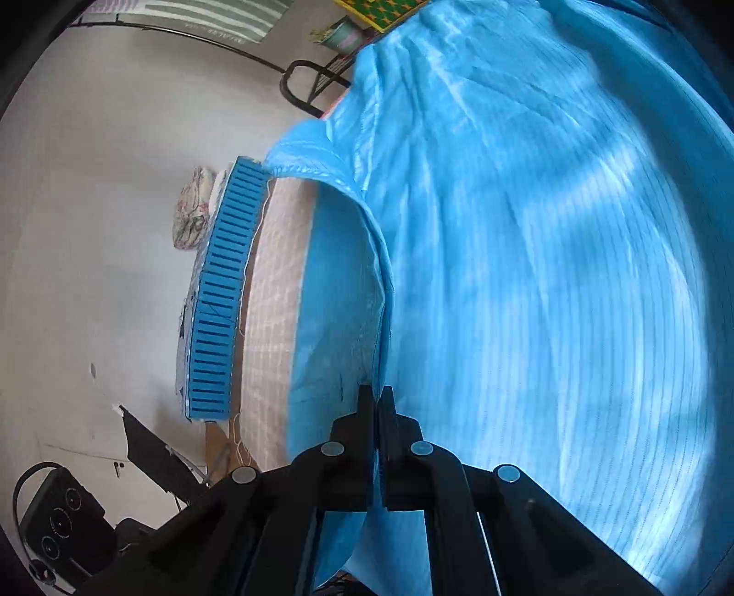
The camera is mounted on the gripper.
**What depth does the camera see point (200, 348) at (m)?**
1.5

**Point (167, 309) is how far from point (211, 385) (m)?**
1.2

**Would you say point (216, 333) is behind point (167, 309), depth-wise, from the camera's view? True or false?**
false

**Which one is farther, camera-wise: point (154, 451) or point (231, 140)?**
point (231, 140)

**Taking depth into account, what's the distance between point (154, 451) and point (216, 333) (m)?**
0.9

